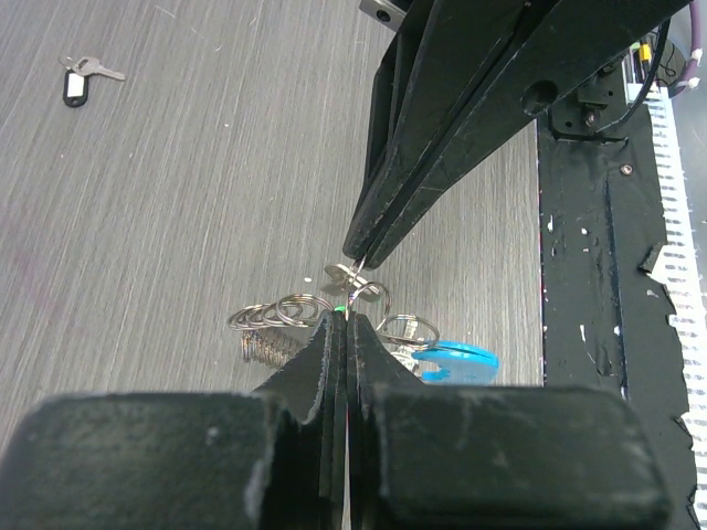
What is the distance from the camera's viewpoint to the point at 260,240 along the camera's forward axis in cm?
36.6

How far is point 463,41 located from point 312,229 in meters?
0.268

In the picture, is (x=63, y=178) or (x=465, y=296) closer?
(x=465, y=296)

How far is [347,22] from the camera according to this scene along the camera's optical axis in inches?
17.60

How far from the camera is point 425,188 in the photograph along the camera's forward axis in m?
0.136

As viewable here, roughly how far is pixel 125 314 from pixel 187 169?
13.7 centimetres

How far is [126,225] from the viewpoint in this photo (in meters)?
0.370

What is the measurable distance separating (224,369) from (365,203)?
8.96 inches

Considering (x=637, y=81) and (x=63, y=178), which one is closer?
(x=63, y=178)

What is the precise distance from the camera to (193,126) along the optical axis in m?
0.404

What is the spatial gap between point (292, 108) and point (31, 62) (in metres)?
0.271

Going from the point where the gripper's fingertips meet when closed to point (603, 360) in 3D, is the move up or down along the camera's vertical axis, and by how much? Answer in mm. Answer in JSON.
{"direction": "down", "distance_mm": 53}

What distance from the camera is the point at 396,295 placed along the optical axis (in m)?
0.349

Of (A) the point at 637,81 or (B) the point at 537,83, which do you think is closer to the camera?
(B) the point at 537,83

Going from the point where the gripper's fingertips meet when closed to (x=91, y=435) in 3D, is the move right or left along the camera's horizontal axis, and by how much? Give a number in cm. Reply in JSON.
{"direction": "left", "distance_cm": 1.6}

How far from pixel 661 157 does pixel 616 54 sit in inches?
14.29

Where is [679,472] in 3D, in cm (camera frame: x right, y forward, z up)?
(23.0, 30.3, -14.5)

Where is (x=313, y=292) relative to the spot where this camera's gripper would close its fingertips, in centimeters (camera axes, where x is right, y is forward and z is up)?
(-3.0, 20.1, -0.2)

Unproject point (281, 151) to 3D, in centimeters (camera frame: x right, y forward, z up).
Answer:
(-6.7, 39.5, 10.5)

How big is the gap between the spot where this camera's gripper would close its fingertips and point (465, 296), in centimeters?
22.0

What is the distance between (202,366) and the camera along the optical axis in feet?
1.085

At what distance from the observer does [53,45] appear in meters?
0.437

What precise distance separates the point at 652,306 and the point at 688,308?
0.029 meters

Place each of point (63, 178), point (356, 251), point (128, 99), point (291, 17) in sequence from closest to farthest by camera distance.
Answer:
point (356, 251) → point (63, 178) → point (128, 99) → point (291, 17)

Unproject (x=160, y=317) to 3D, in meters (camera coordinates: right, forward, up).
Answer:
(-0.154, 0.343, -0.040)

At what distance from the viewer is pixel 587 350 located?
1.094 ft

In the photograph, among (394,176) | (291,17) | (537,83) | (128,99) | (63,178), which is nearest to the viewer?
(537,83)
